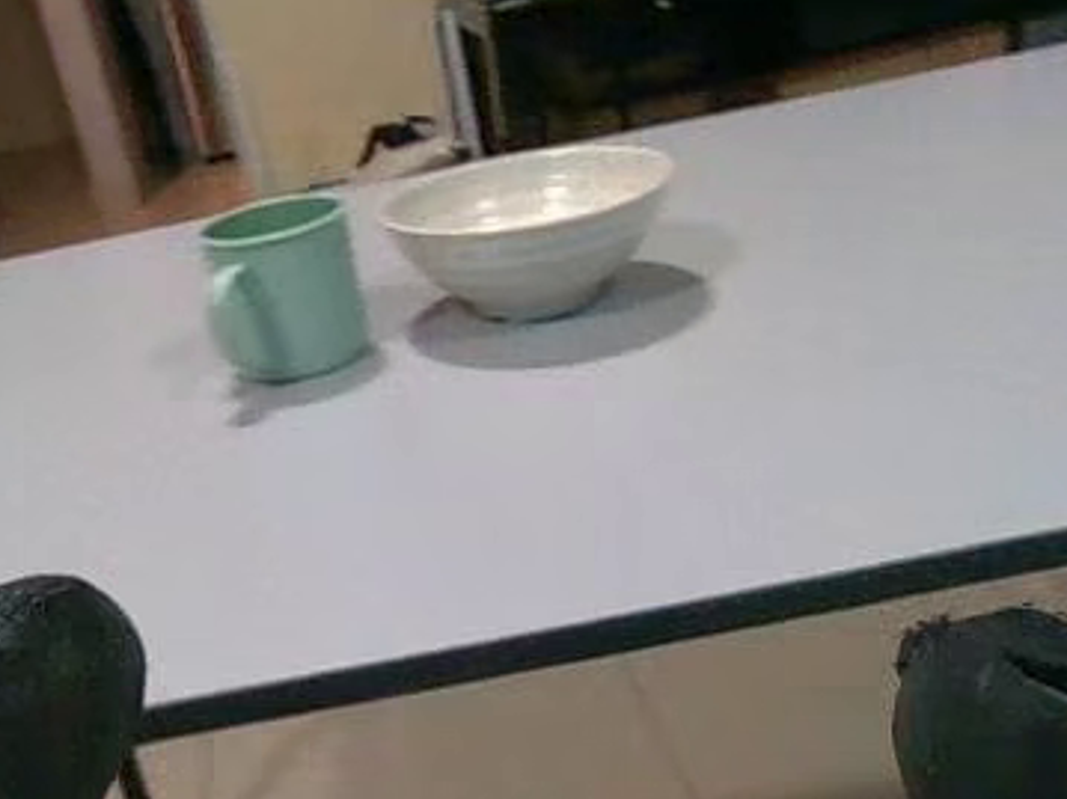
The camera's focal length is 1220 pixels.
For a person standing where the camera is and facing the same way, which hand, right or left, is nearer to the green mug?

left

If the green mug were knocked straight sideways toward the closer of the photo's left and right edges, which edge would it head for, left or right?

left

